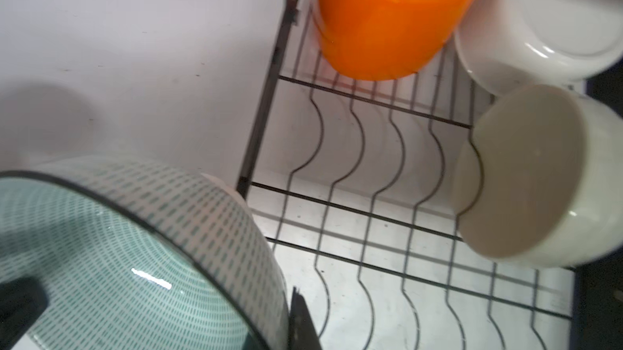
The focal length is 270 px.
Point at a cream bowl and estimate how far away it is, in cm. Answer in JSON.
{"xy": [544, 176], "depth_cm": 16.2}
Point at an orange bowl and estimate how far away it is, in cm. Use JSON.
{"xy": [396, 4], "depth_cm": 16.7}
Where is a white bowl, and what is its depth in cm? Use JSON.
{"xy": [548, 12], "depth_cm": 19.0}
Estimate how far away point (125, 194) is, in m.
0.059
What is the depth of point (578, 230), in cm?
13.6
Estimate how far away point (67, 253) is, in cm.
10.8
